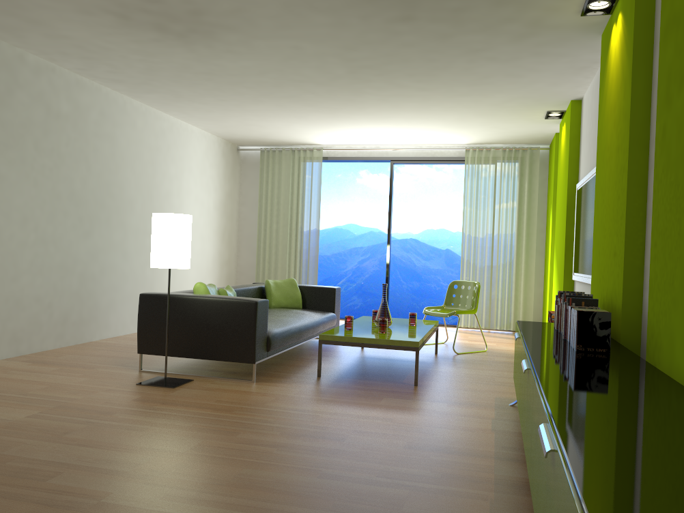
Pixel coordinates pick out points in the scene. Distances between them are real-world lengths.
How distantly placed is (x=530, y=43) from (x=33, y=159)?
427cm

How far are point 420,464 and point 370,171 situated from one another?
12726mm

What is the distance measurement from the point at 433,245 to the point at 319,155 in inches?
257

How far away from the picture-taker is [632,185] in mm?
3241

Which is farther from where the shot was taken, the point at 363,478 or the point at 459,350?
the point at 459,350

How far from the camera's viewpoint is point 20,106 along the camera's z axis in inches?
204

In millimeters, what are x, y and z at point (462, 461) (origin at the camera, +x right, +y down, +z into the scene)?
(595, 1013, 2984)

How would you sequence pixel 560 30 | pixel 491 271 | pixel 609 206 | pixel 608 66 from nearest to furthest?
pixel 609 206, pixel 608 66, pixel 560 30, pixel 491 271

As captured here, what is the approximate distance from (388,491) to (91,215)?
186 inches

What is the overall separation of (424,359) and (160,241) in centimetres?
289

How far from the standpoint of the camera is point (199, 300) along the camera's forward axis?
4.68 meters

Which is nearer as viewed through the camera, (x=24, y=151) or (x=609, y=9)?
(x=609, y=9)

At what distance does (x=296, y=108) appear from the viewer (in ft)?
22.5

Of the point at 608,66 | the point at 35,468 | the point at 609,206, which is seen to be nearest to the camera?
the point at 35,468

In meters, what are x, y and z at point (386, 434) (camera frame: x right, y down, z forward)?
(0.25, 1.00, 3.39)

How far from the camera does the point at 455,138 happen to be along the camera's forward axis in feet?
26.9

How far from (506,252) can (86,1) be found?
6212mm

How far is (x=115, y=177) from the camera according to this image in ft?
21.3

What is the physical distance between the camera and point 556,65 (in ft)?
16.5

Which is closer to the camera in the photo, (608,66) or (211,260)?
(608,66)

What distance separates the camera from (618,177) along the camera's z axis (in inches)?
137

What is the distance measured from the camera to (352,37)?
456 cm

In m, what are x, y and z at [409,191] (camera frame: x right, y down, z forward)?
(1.70, -1.63, 15.14)
